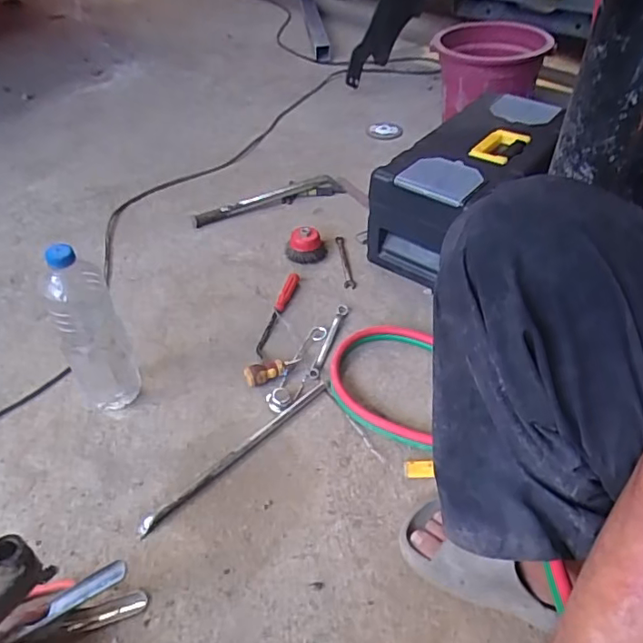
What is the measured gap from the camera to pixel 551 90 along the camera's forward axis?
5.425 ft

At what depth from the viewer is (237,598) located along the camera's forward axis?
0.635 metres

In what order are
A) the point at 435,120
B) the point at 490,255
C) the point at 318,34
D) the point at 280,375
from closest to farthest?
the point at 490,255, the point at 280,375, the point at 435,120, the point at 318,34

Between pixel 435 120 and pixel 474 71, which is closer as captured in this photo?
pixel 474 71

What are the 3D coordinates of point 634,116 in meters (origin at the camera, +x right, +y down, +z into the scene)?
(0.344, -0.225, 0.603)

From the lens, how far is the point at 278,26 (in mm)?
2176

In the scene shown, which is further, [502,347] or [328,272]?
[328,272]

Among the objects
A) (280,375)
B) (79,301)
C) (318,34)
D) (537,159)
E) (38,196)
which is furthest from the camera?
(318,34)

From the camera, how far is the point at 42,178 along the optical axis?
1.252 metres

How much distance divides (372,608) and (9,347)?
0.690 meters

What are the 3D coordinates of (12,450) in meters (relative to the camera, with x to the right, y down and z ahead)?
(-0.421, 0.176, 0.774)

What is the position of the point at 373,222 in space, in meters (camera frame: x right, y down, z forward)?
(0.097, -0.181, 1.028)

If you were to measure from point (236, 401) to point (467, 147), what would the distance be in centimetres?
63.6

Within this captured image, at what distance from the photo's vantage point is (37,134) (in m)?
1.399

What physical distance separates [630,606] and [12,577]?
444mm

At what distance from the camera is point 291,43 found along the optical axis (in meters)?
2.030

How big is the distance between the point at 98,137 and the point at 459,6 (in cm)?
110.4

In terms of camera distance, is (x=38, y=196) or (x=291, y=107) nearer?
(x=38, y=196)

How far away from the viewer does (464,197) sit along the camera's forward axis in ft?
2.959

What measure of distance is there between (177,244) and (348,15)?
1.547 m

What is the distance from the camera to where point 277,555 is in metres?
0.669

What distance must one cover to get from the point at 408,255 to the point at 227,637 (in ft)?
2.227

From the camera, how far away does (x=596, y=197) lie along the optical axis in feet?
1.200
